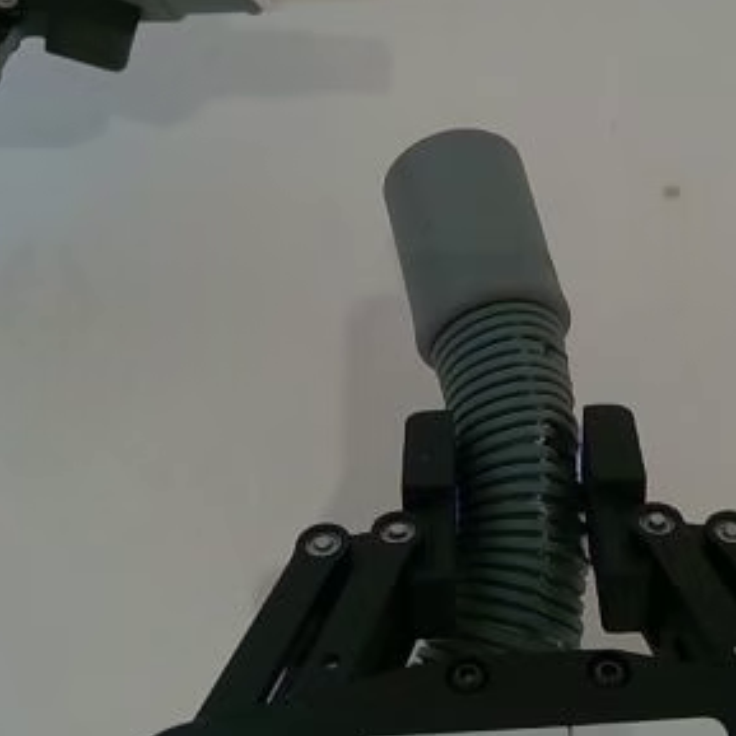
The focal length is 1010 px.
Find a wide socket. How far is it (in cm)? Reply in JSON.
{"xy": [469, 238], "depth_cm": 18.6}
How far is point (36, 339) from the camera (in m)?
0.272
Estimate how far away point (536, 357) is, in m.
0.178
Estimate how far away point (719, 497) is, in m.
0.239
